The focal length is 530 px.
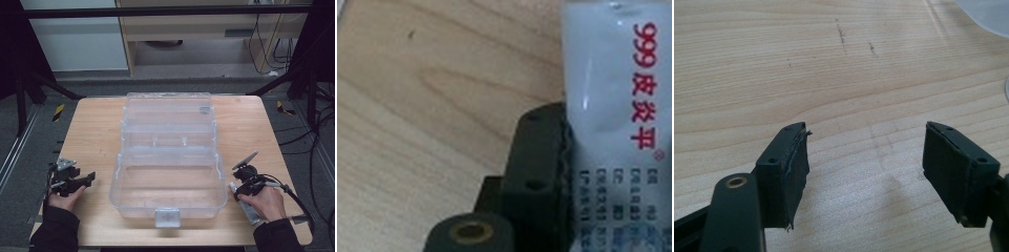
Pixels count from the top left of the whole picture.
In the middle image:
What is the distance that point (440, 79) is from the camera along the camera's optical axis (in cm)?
11.6

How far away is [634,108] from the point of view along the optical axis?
0.078 m

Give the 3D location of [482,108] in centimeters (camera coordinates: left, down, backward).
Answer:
(0.4, -0.4, -11.6)

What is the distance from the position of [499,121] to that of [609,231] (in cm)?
4.1

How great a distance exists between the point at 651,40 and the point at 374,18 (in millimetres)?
65

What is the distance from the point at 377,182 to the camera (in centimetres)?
12.3

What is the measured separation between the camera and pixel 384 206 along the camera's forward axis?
12.4 cm

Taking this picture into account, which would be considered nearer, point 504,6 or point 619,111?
point 619,111

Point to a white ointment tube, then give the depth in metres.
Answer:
(624, 52), 0.076 metres

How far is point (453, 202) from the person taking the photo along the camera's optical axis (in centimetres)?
12.1

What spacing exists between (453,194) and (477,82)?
26 mm

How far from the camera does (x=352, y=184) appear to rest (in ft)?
0.408

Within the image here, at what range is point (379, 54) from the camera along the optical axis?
118 millimetres

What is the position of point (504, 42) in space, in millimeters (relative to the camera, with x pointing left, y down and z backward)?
(0, -17, -112)

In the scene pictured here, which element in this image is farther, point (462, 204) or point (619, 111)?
point (462, 204)

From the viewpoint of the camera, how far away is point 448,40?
11.5 centimetres

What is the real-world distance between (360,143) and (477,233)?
0.194ft
